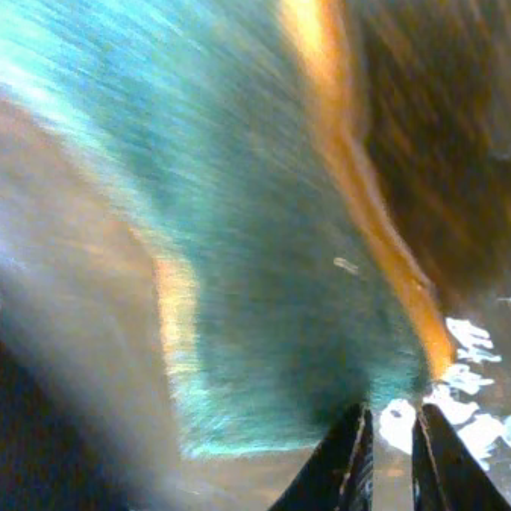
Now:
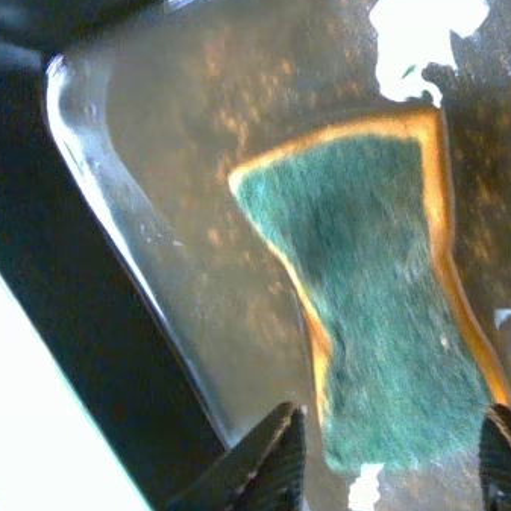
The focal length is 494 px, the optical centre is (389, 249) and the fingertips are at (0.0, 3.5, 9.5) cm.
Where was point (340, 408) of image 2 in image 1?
[204, 372]
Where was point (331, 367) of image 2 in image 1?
[186, 314]
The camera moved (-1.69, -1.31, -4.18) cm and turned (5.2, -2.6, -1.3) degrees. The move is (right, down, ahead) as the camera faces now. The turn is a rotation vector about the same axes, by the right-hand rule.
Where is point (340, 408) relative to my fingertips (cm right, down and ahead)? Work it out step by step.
Same point in image 1: (204, 372)
Lens distortion: small
Without the rotation = (204, 372) rotated by (-5.2, 2.6, 1.3) degrees = (221, 414)
Disparity in x = 221 - 340 = -119 px
Pixels from centre = 221 - 389 = -168 px
Depth = (focal length * move right - pixels from centre * move ahead) / disparity = (494 * (-1.69) - (-168) * (-4.18)) / (-119) = (-834.86 - 702.24) / (-119) = -1537.1 / (-119) = 12.9 cm
Right of the camera = (x - centre x) * depth / focal length = (340 - 389) * 12.9 / 494 = -1.3 cm
Down from the camera = (y - centre y) * depth / focal length = (408 - 249) * 12.9 / 494 = 4.2 cm
From the fingertips = (right, down, depth) - fingertips = (-1.3, 4.2, 12.9) - (0.0, 3.5, 9.5) = (-1.3, 0.7, 3.4) cm
Between the fingers? no
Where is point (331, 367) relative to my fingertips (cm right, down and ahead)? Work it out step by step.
Same point in image 1: (186, 314)
Lens distortion: small
Without the rotation = (186, 314) rotated by (-5.2, 2.6, 1.3) degrees = (207, 354)
Disparity in x = 207 - 331 = -124 px
Pixels from centre = 207 - 389 = -182 px
Depth = (focal length * move right - pixels from centre * move ahead) / disparity = (494 * (-1.69) - (-182) * (-4.18)) / (-124) = (-834.86 - 760.76) / (-124) = -1595.62 / (-124) = 12.9 cm
Right of the camera = (x - centre x) * depth / focal length = (331 - 389) * 12.9 / 494 = -1.5 cm
Down from the camera = (y - centre y) * depth / focal length = (367 - 249) * 12.9 / 494 = 3.1 cm
From the fingertips = (right, down, depth) - fingertips = (-1.5, 3.1, 12.9) - (0.0, 3.5, 9.5) = (-1.5, -0.4, 3.4) cm
Between the fingers? no
